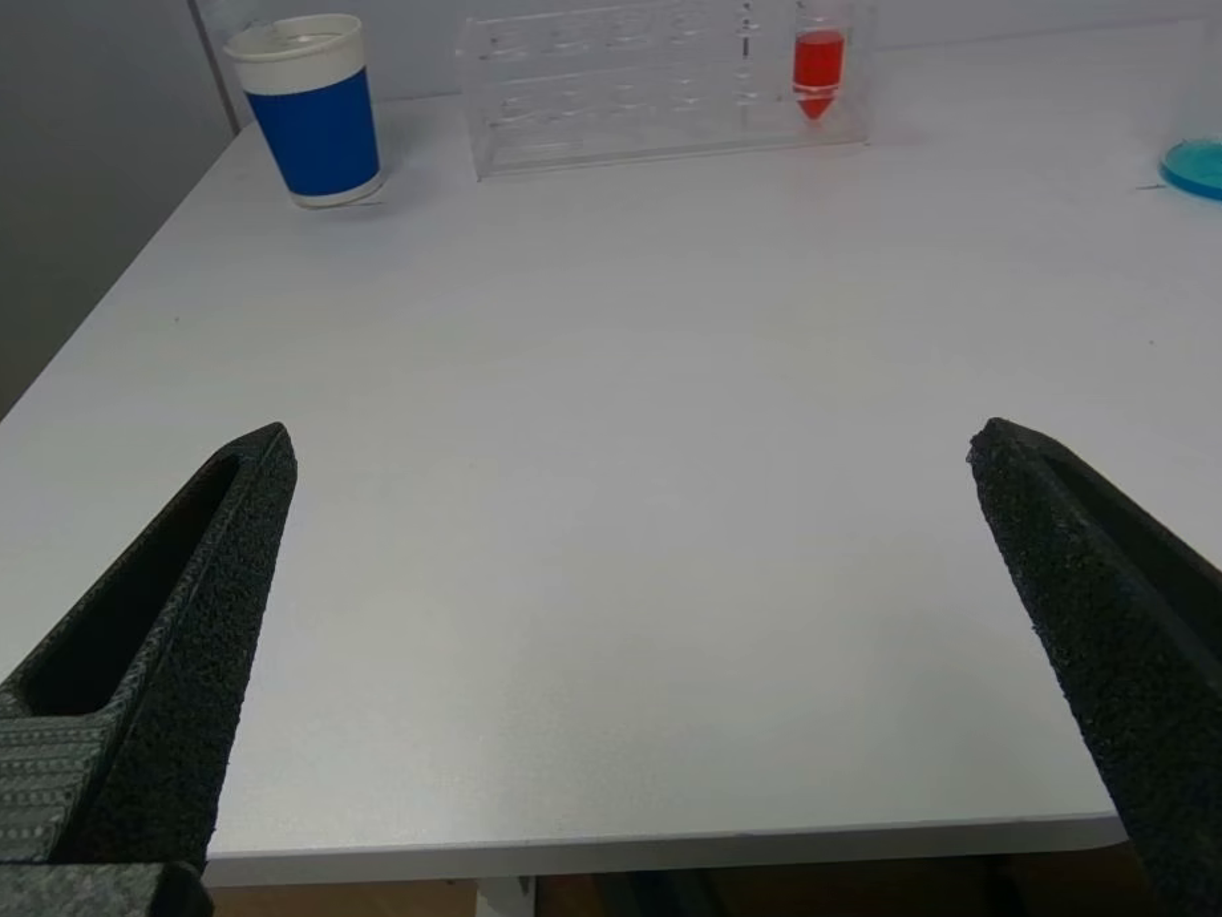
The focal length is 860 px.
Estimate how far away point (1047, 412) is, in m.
0.309
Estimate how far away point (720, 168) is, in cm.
49.5
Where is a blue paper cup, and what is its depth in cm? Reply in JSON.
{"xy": [296, 57], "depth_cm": 46.0}
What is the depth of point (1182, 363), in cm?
32.1
